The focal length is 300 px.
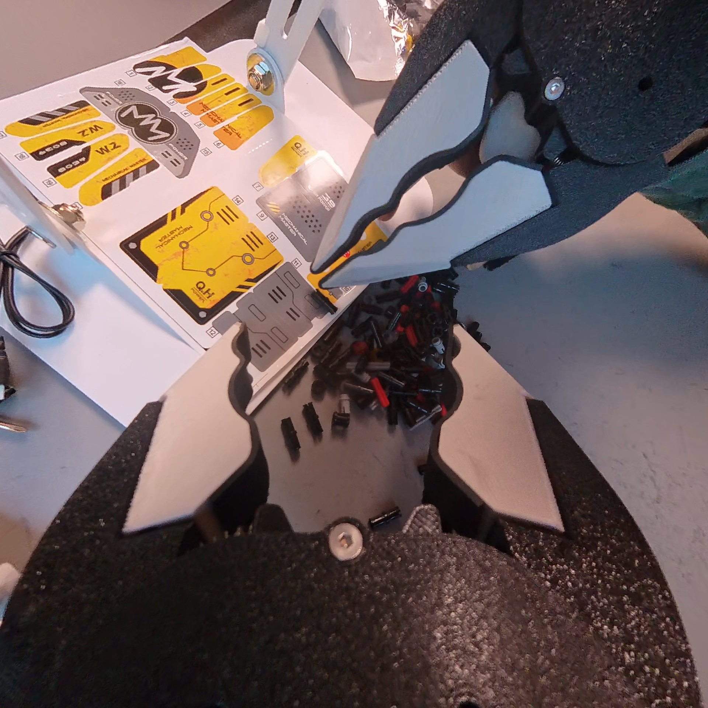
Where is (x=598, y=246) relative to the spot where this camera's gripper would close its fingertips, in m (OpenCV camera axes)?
(0.199, -0.073, 0.089)

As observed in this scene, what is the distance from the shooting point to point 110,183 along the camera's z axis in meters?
0.142

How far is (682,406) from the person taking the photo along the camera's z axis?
222 millimetres

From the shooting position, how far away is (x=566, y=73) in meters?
0.095

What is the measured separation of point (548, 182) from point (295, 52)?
5.69 inches

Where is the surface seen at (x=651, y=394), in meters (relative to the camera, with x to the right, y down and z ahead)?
(0.218, 0.030, 0.218)

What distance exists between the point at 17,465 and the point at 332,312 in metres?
0.146

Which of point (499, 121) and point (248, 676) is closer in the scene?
point (248, 676)

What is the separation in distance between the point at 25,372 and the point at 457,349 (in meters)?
0.181

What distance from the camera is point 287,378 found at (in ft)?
0.503

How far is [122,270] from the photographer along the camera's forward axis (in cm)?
13.4

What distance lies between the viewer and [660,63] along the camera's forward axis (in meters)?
0.089

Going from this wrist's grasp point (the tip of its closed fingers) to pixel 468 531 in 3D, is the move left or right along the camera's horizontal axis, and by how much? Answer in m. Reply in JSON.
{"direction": "right", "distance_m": 0.027}

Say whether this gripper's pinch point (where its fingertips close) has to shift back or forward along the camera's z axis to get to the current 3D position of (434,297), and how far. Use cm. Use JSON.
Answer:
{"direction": "forward", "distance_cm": 3.4}

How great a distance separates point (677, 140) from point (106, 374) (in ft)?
0.742

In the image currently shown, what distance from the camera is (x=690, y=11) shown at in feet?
0.275

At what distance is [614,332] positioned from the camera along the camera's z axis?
0.733 ft

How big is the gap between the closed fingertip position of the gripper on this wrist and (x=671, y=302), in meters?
0.284

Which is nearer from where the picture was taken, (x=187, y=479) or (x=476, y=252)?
(x=187, y=479)

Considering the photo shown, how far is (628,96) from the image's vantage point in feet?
0.305

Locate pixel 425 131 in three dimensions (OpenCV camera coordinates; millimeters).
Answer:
(27, -85, 113)

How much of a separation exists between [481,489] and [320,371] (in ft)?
0.333

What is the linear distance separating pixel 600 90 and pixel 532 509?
12.7 cm

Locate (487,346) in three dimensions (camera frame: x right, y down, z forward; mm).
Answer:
(82, -5, 183)

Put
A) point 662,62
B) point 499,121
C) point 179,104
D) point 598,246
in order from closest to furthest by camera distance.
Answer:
1. point 662,62
2. point 499,121
3. point 179,104
4. point 598,246

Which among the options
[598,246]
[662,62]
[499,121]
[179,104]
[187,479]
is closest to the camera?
[187,479]

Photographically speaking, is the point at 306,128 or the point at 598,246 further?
the point at 598,246
